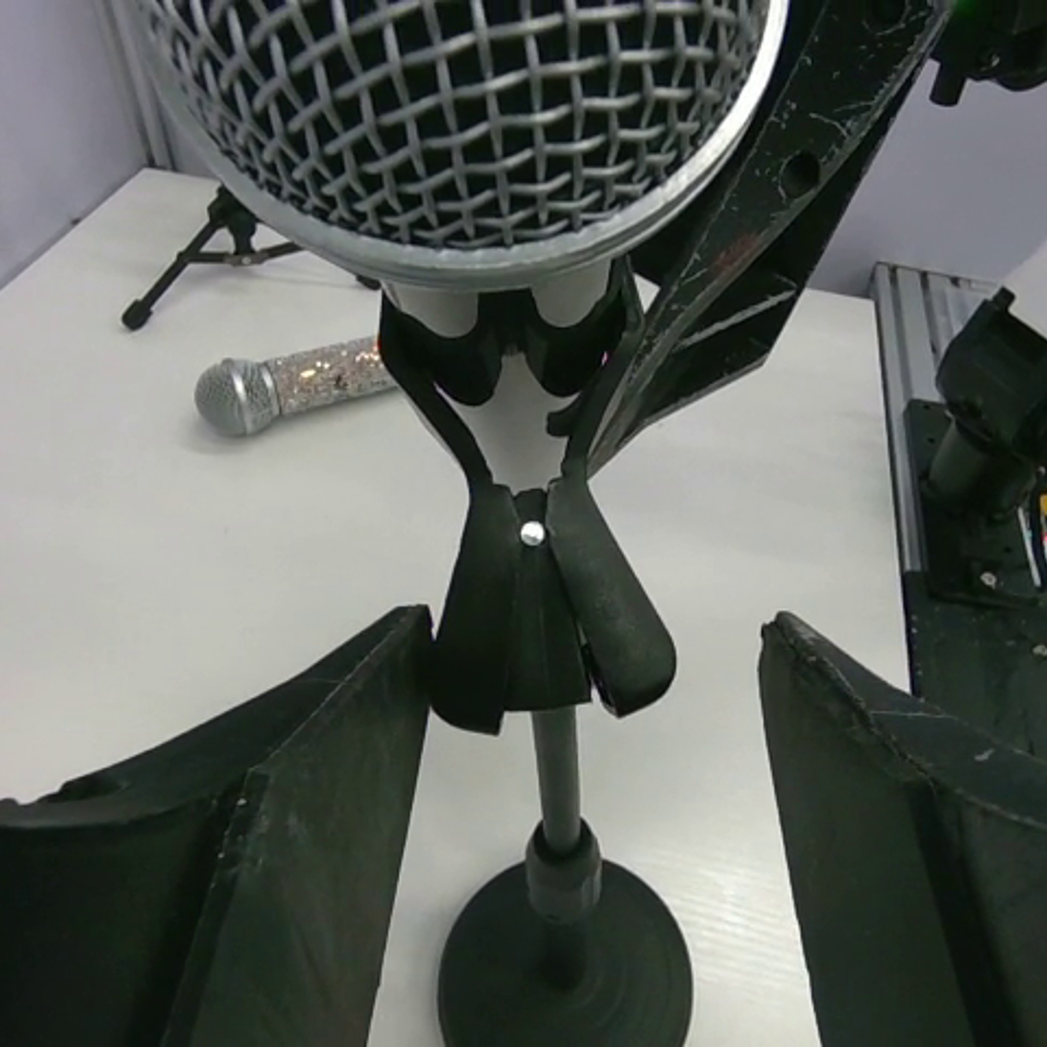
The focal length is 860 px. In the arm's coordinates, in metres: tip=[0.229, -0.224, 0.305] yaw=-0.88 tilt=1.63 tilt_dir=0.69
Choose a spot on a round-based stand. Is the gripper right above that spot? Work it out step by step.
Round-based stand: at (498, 1002)
Spot straight below the gripper: (590, 634)
Offset right in the picture: about -0.024 m
Offset up in the picture: about 0.011 m (as if seen from straight overhead; perspective puts the point's pixel below the landing spot)
Picture right, in the arm's axes = (cos(yaw), sin(yaw)) = (cos(-0.88), sin(-0.88)) = (0.637, -0.771)
Picture up, in the arm's axes = (-sin(yaw), cos(yaw)) = (0.771, 0.637)
Move = offset right * picture right + offset up * picture up = -0.024 * (0.637, -0.771) + 0.011 * (0.771, 0.637) = (-0.007, 0.026) m
New position = tip + move = (0.229, -0.224) + (-0.007, 0.026) = (0.222, -0.198) m
Distance to move = sqrt((-0.007)^2 + 0.026^2) = 0.027 m
Lined up (within 0.02 m)? 0.027 >= 0.02, so no
